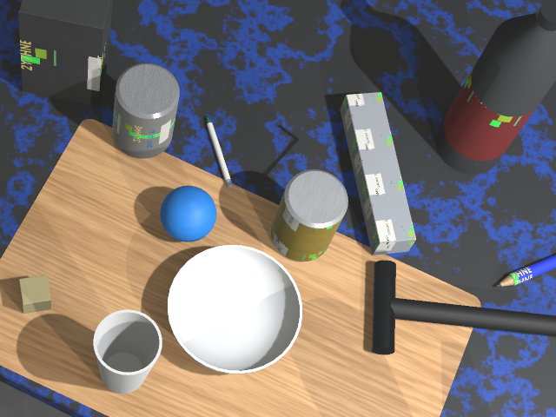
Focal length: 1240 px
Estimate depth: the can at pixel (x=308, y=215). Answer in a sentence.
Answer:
It's about 1.40 m away.
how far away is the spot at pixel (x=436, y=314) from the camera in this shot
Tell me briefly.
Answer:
Maybe 1.47 m.
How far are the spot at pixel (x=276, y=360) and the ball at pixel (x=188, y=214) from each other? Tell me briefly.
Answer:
~0.20 m
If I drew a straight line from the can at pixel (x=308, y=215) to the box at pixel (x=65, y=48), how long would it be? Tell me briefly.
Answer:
Best guess: 0.34 m.
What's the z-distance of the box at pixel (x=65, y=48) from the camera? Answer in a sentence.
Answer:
Its depth is about 1.43 m.
